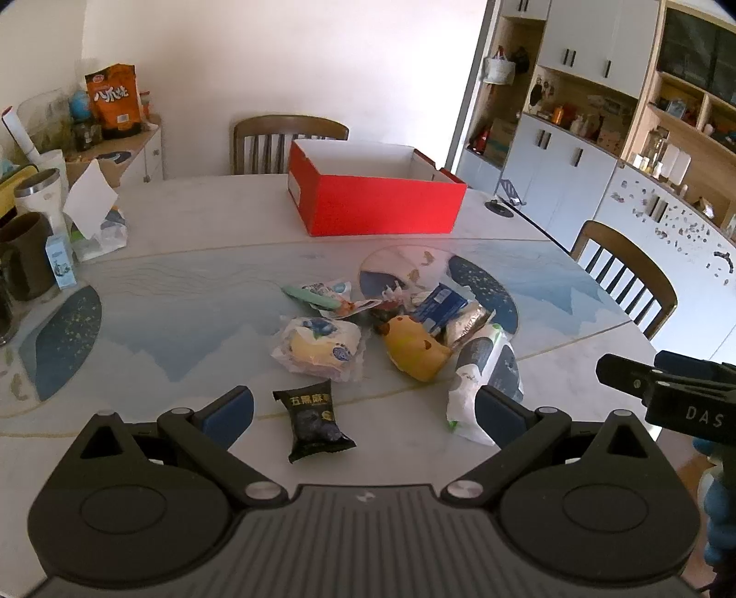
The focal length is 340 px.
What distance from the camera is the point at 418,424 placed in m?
0.318

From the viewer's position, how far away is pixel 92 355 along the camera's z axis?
29.1 cm

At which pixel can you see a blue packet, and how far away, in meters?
(439, 306), 0.392 meters

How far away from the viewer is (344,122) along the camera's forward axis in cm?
128.6

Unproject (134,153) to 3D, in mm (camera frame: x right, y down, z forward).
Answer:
(-616, -409, 703)

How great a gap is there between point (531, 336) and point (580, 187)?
2198 millimetres

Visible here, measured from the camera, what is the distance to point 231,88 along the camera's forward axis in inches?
40.55

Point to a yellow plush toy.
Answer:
[414,347]

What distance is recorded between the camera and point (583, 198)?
1.989 metres

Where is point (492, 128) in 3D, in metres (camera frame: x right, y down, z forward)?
(1.163, -1.617, 2.674)

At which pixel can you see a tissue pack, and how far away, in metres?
(94, 220), 0.386 metres

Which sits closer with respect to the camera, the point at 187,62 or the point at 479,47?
the point at 187,62

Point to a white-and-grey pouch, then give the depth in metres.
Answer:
[484,368], 0.303 metres

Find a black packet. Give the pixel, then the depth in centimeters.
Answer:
(315, 426), 26.6 centimeters

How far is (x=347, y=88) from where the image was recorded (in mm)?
1185

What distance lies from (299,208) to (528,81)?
302.7 centimetres

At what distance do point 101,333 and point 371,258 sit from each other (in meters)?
0.398

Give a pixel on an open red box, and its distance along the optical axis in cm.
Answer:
(377, 194), 52.8 cm

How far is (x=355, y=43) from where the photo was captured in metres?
1.054

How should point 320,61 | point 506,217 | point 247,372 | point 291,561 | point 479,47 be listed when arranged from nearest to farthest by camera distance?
1. point 291,561
2. point 247,372
3. point 506,217
4. point 320,61
5. point 479,47

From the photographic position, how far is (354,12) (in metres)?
0.957

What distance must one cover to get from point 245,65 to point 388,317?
46.40 inches

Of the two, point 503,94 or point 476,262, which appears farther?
point 503,94
